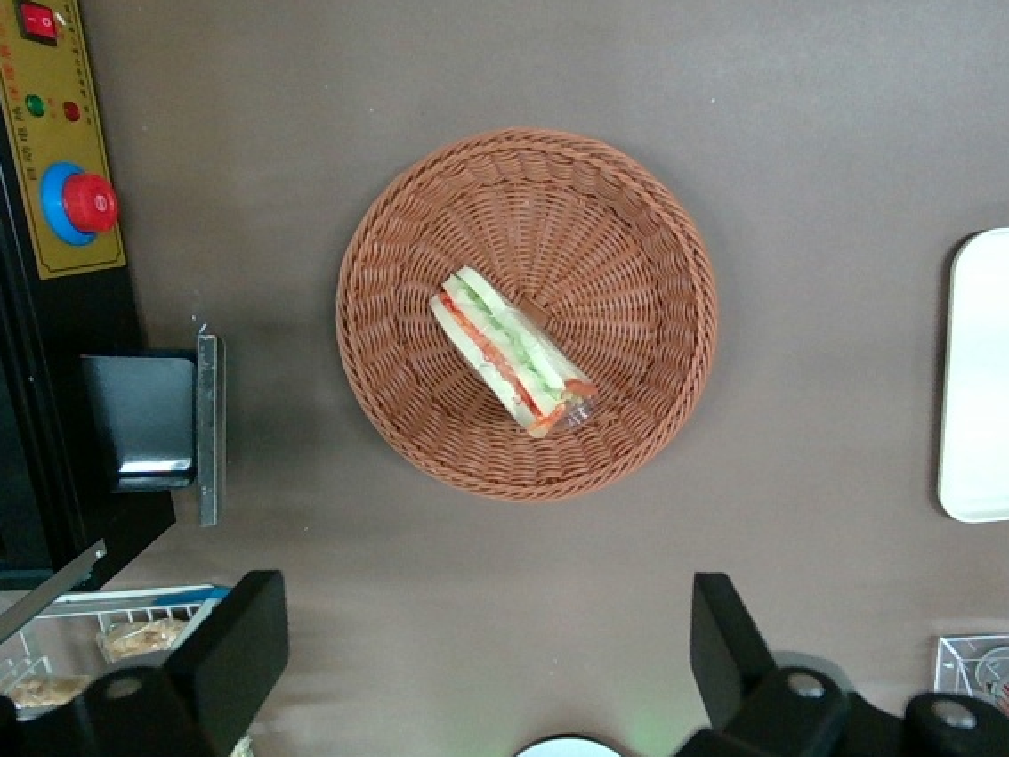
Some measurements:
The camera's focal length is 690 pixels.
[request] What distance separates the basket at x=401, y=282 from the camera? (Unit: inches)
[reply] Its depth is about 22.3 inches.
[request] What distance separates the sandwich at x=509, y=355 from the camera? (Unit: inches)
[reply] Its depth is about 19.6 inches.
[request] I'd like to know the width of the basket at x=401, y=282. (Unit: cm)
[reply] Around 29.2 centimetres across.
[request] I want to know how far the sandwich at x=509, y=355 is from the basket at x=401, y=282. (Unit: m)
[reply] Roughly 0.129 metres in a straight line.
